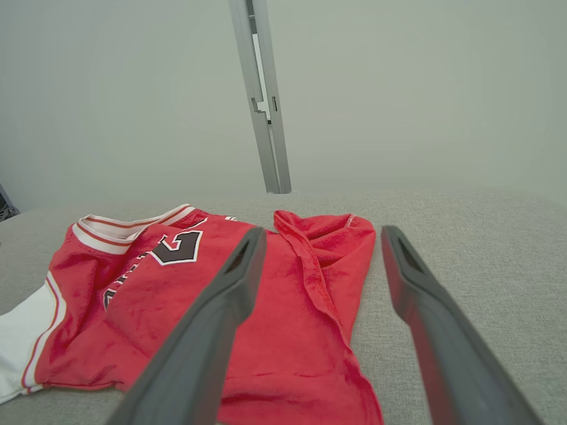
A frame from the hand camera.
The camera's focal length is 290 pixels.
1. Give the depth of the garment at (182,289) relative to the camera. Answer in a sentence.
The z-distance from the camera to the garment at (182,289) is 0.273 m.
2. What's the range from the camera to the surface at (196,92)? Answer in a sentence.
From the lens, the surface at (196,92) is about 0.777 m away.
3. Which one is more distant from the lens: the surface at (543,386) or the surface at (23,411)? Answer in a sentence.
Of the surface at (543,386) and the surface at (23,411), the more distant from the viewpoint is the surface at (23,411).
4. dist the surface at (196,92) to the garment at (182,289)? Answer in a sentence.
As the crow flies, the surface at (196,92) to the garment at (182,289) is 0.645 m.
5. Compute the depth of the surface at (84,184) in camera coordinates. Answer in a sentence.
The range from the camera to the surface at (84,184) is 1.000 m.
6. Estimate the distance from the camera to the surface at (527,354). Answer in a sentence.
The estimated depth of the surface at (527,354) from the camera is 0.204 m.
